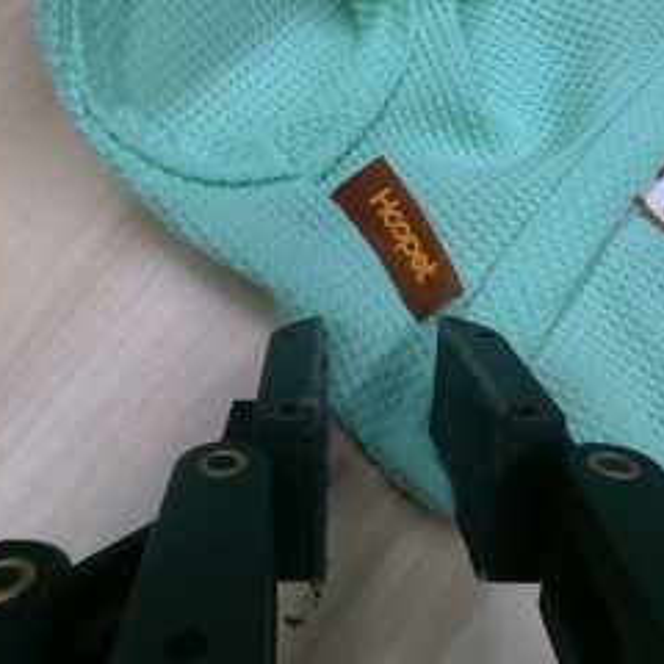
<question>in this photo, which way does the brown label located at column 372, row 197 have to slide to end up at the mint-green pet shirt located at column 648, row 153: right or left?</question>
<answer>Right</answer>
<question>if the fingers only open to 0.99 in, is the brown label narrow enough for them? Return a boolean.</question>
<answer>True</answer>
